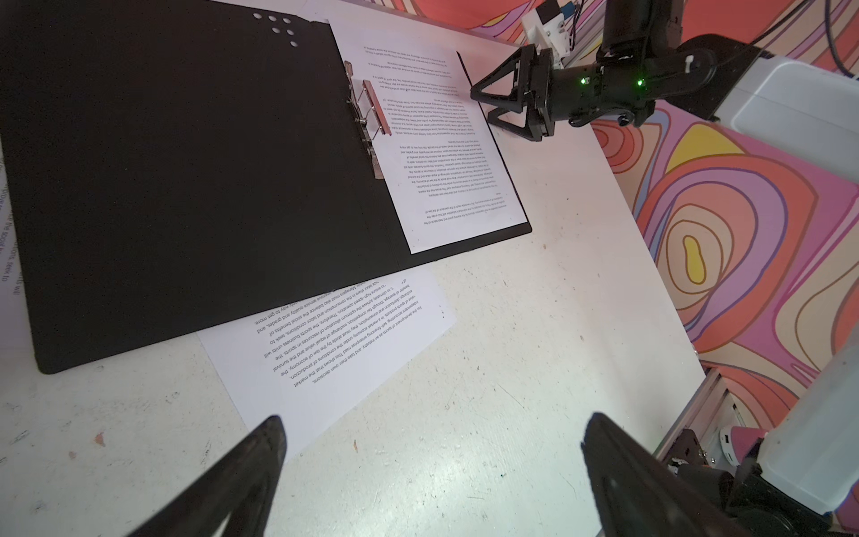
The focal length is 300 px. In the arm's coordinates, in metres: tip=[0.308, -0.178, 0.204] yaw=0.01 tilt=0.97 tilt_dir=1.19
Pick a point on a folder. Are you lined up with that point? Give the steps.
Folder: at (201, 200)
Going straight down, the gripper lands at: (316, 415)
Error right in the picture ≈ -0.114 m
Error up in the picture ≈ 0.155 m
Picture right, in the arm's axes = (cos(yaw), sin(yaw)) = (cos(0.01), sin(0.01)) = (1.000, 0.010)
Picture up, in the arm's axes = (-sin(yaw), cos(yaw)) = (-0.010, 1.000)
Move = error right × picture right + error up × picture up = -0.114 × (1.000, 0.010) + 0.155 × (-0.010, 1.000) = (-0.116, 0.154) m
Goal = tip + move = (0.308, -0.178) + (-0.116, 0.154) = (0.192, -0.024) m
Distance to move = √((-0.116)² + 0.154²) = 0.193 m
Lined up (within 0.02 m)? 0.193 ≥ 0.02, so no
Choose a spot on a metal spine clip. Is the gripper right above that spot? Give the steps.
Metal spine clip: at (374, 108)
Going straight down, the gripper lands at: (316, 415)
Error right in the picture ≈ 0.018 m
Error up in the picture ≈ 0.299 m
Picture right, in the arm's axes = (cos(yaw), sin(yaw)) = (cos(0.01), sin(0.01)) = (1.000, 0.010)
Picture up, in the arm's axes = (-sin(yaw), cos(yaw)) = (-0.010, 1.000)
Move = error right × picture right + error up × picture up = 0.018 × (1.000, 0.010) + 0.299 × (-0.010, 1.000) = (0.015, 0.299) m
Goal = tip + move = (0.308, -0.178) + (0.015, 0.299) = (0.323, 0.121) m
Distance to move = √(0.015² + 0.299²) = 0.299 m
Lined up (within 0.02 m)? 0.299 ≥ 0.02, so no
